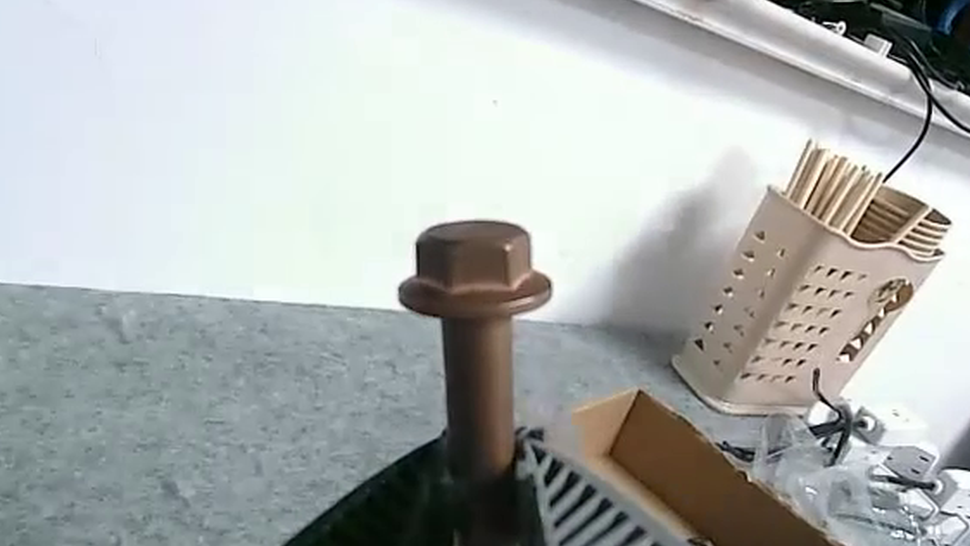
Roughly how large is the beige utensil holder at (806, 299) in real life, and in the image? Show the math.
Real size ≈ 15.2 cm
Opposite edges: (746, 412), (847, 236)
Size in pixels = sqrt((847 - 746)^2 + (412 - 236)^2) = 203 px
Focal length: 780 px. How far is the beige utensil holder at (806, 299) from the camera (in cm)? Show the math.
Distance = focal length * real size / size in pixels = 780 * 15.2 / 203 = 58.4 cm
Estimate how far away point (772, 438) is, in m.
0.528
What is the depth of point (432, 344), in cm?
51.3
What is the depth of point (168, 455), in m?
0.342
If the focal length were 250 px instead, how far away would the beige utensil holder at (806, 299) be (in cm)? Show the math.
Distance = focal length * real size / size in pixels = 250 * 15.2 / 203 = 18.7 cm
